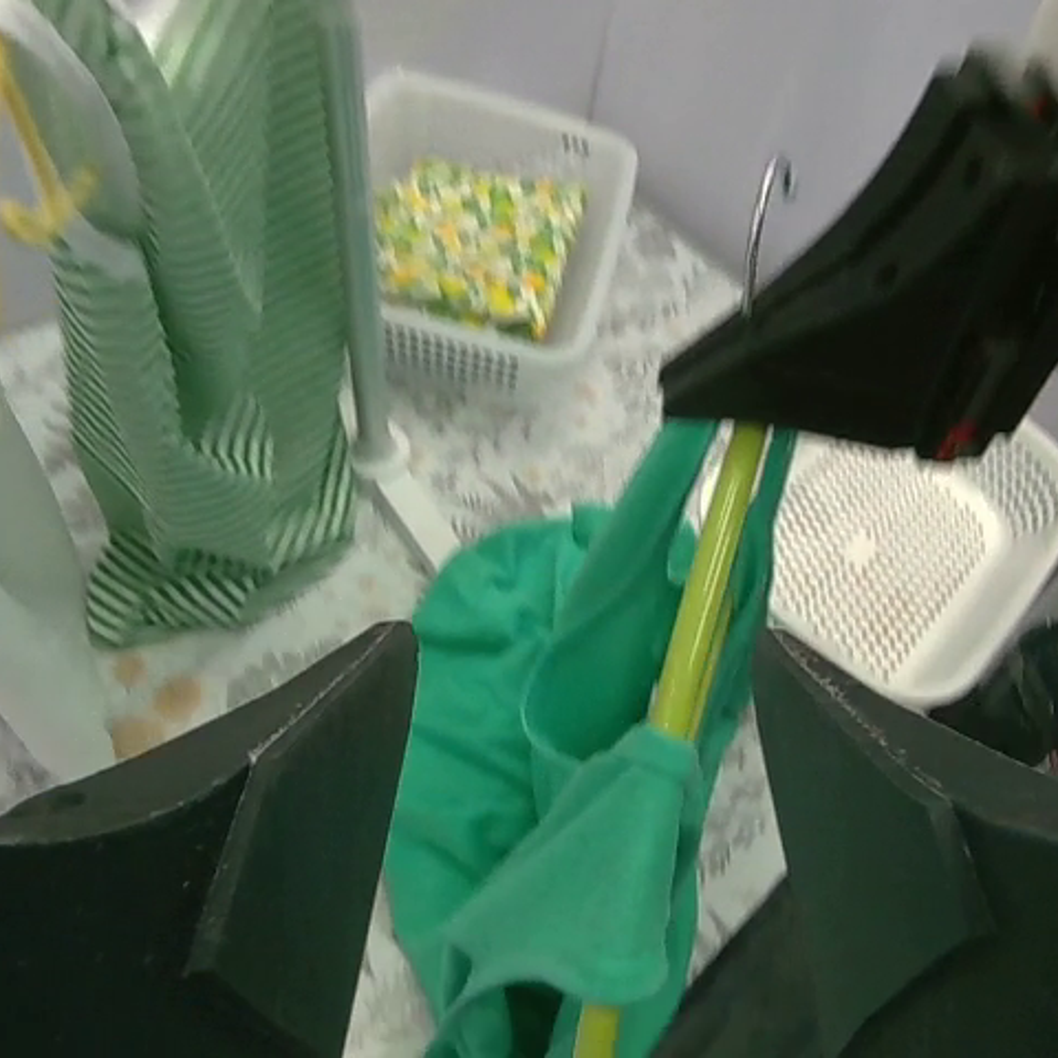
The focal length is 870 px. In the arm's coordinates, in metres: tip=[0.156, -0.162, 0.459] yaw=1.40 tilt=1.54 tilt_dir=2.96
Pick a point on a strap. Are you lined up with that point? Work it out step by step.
Strap: at (618, 860)
Spot straight below the gripper: (407, 1033)
Error right in the picture ≈ 0.036 m
Error up in the picture ≈ 0.000 m
Picture right, in the arm's axes = (cos(yaw), sin(yaw)) = (cos(1.40), sin(1.40)) = (0.170, 0.985)
Picture up, in the arm's axes = (-sin(yaw), cos(yaw)) = (-0.985, 0.170)
Move = error right × picture right + error up × picture up = 0.036 × (0.170, 0.985) + 0.000 × (-0.985, 0.170) = (0.006, 0.035) m
Target = tip + move = (0.156, -0.162) + (0.006, 0.035) = (0.162, -0.127) m
Length of the move = √(0.006² + 0.035²) = 0.036 m
Lined up (within 0.02 m)? 0.036 ≥ 0.02, so no
